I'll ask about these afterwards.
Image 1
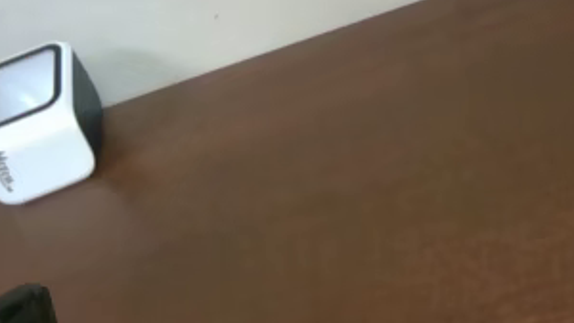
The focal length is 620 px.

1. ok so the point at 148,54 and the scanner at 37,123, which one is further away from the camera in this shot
point at 148,54
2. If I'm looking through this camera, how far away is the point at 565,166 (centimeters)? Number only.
35
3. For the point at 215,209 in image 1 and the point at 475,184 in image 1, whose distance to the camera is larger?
point at 215,209 in image 1
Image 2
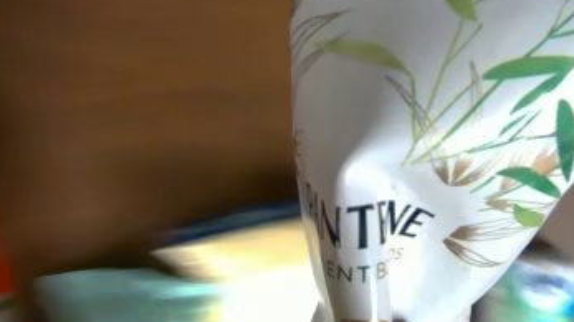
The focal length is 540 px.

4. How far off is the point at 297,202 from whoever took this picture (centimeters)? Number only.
29
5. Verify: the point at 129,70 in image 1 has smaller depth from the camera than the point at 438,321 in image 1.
no
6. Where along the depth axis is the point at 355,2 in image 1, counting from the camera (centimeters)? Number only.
60
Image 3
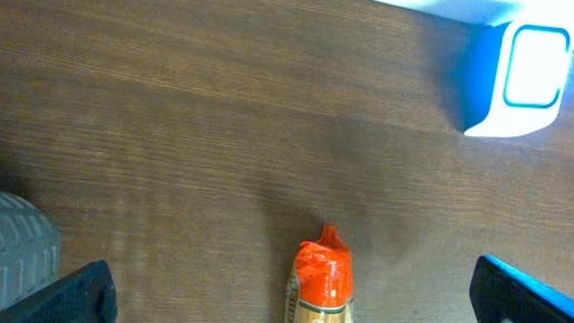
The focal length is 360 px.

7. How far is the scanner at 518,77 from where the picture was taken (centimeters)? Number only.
38
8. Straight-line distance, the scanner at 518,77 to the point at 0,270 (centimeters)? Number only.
48
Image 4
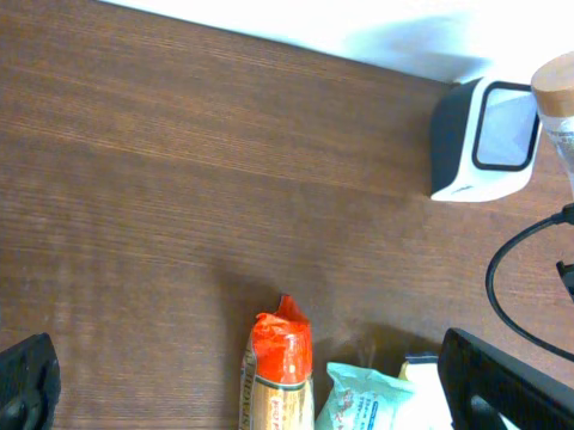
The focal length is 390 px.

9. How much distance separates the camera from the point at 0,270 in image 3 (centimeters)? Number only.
23
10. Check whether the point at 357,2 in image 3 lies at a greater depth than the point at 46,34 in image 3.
yes
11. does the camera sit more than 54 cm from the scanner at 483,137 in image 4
no
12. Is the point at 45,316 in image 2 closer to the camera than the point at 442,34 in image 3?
yes
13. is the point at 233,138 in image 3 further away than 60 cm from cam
no
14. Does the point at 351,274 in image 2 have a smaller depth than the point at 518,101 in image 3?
yes
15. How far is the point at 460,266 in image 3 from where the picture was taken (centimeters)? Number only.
43
